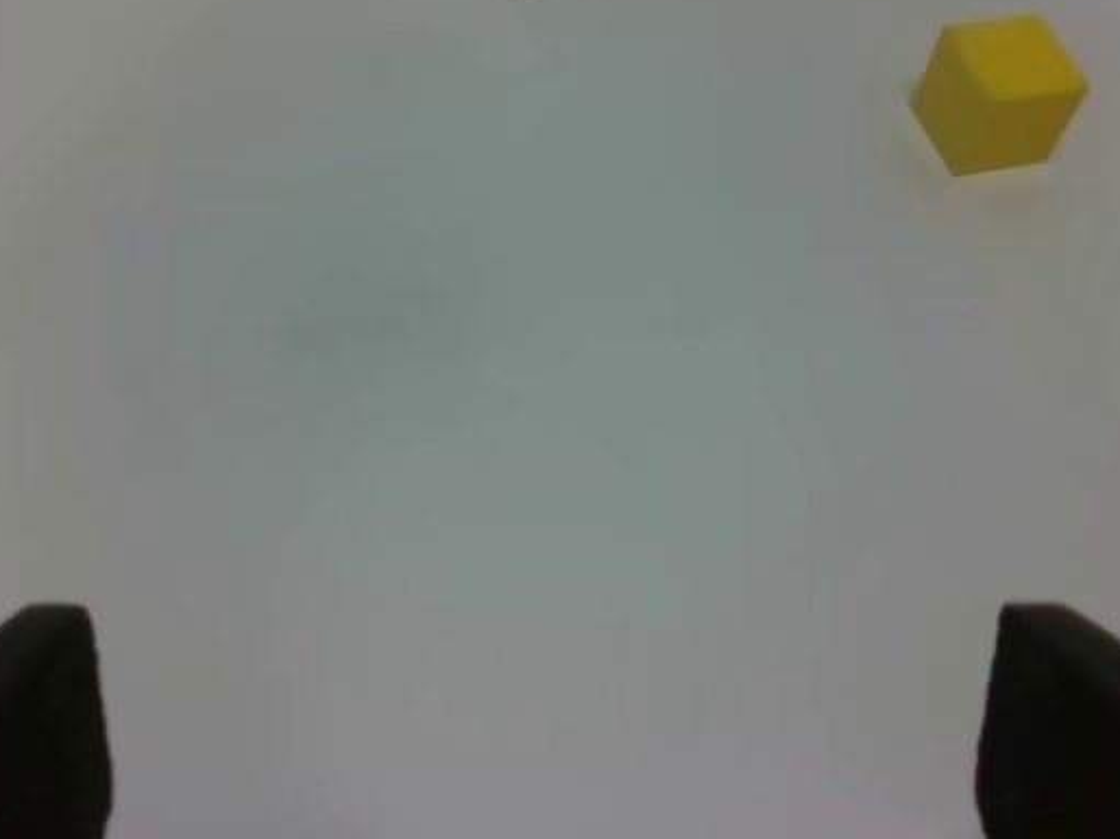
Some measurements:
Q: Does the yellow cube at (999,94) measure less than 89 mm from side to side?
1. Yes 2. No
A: 1. Yes
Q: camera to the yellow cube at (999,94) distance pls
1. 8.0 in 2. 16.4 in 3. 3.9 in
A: 2. 16.4 in
